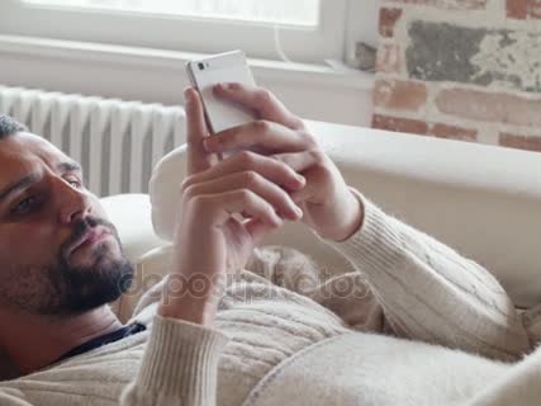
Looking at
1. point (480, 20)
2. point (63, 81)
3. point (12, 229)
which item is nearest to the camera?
point (12, 229)

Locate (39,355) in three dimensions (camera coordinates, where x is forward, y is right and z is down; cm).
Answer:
(144, -31, 21)

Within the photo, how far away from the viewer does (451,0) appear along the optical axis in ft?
7.16

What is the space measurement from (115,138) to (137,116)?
0.08 m

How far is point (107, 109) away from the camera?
8.12 ft

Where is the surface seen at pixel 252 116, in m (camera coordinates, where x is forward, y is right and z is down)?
(1.22, -0.02, -0.10)

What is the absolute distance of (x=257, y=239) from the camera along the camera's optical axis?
1.30m

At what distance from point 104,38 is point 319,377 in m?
1.64

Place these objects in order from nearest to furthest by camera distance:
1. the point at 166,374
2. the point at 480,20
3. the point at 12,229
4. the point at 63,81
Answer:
the point at 166,374, the point at 12,229, the point at 480,20, the point at 63,81

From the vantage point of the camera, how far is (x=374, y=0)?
2425 mm

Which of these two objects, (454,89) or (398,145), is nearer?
(398,145)

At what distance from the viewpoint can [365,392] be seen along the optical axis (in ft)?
3.87

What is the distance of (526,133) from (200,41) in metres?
0.85

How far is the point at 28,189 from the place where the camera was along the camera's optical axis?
1.41 m

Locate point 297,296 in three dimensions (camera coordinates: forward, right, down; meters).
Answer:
(1.44, 0.04, 0.13)

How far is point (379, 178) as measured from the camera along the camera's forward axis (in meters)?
1.50

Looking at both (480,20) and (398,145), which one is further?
(480,20)

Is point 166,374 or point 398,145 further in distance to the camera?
point 398,145

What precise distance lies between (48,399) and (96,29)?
5.14 ft

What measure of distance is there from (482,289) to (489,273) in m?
0.07

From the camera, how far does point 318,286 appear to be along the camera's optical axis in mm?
1490

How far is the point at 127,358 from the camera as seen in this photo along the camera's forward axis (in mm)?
1313

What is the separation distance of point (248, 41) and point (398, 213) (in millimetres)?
1163
